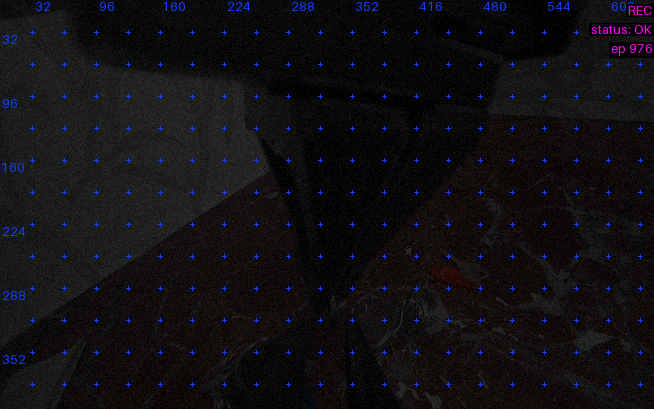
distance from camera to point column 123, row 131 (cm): 41.1
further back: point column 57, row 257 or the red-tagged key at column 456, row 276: point column 57, row 257
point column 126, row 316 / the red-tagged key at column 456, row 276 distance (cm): 44.2
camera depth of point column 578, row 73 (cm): 42.5
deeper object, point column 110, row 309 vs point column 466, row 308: point column 110, row 309
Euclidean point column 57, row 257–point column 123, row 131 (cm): 23.1
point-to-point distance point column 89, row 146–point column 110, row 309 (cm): 25.4
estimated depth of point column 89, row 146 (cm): 38.8
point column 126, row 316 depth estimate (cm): 32.9
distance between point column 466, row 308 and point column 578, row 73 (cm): 50.3
